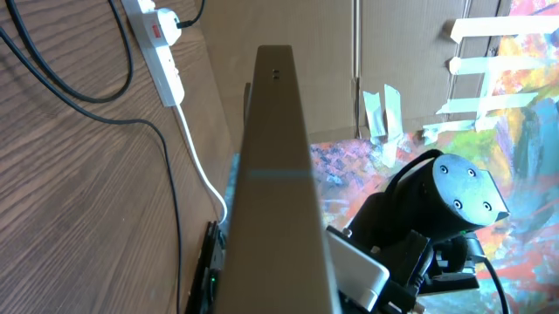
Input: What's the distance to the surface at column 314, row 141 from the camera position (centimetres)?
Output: It's about 103.3 centimetres away.
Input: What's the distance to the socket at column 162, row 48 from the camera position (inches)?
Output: The socket at column 162, row 48 sits about 18.0 inches away.
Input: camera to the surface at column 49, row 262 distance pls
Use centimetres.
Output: The depth is 24.0 centimetres.
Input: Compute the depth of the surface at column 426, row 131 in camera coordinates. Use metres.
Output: Close to 1.023 metres.
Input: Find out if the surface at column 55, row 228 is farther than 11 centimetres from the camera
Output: yes
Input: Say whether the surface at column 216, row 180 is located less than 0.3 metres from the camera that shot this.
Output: no
